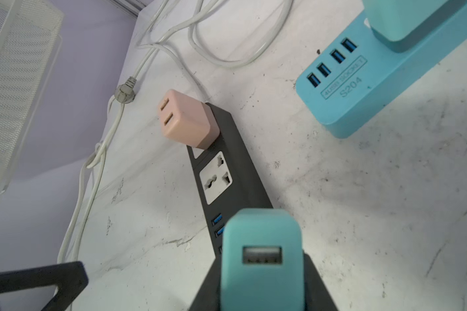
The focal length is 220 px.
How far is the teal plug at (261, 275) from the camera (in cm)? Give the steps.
True span ≈ 2.5 cm
Endpoints: (221, 275), (303, 277)
Apparent span = sqrt((303 - 221)^2 + (277 - 275)^2) = 82 px
Depth = focal length * true span / apparent span = 220 * 2.5 / 82 = 6.7 cm
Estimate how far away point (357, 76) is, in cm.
14.4
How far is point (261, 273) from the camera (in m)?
0.068
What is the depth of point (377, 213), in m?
0.145
